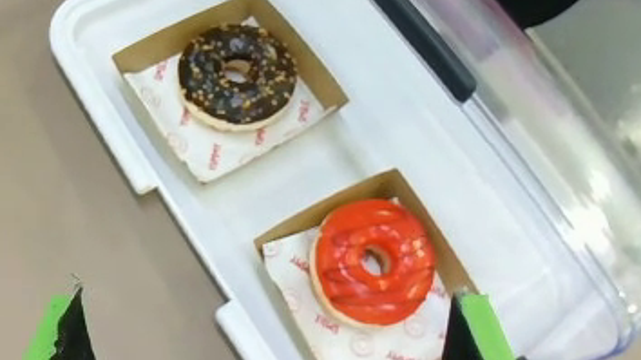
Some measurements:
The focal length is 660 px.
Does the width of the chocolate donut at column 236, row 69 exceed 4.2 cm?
Yes.
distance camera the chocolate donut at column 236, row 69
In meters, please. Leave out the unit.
0.510
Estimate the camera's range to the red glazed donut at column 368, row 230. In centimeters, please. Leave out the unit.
45.6
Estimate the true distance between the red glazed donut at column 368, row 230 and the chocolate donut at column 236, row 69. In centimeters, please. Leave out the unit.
16.1
